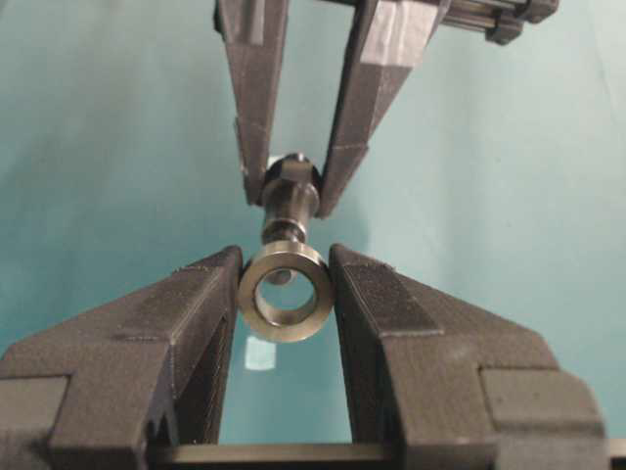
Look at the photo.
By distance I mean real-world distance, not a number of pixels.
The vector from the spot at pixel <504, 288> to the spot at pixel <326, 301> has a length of 0.145 metres.
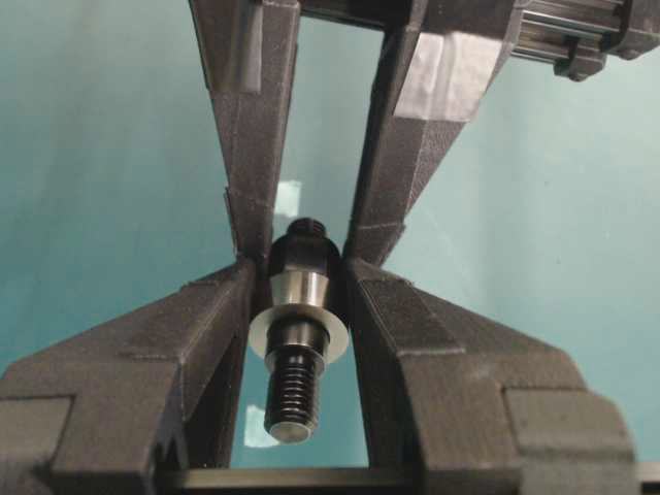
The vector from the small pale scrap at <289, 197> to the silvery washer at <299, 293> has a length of 0.113 metres.
